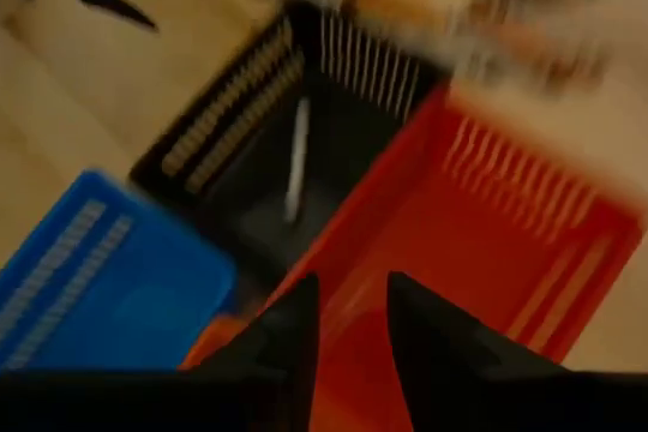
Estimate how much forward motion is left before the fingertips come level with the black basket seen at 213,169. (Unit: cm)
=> 15.6 cm ahead.
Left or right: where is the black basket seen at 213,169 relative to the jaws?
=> From what I can see, left.
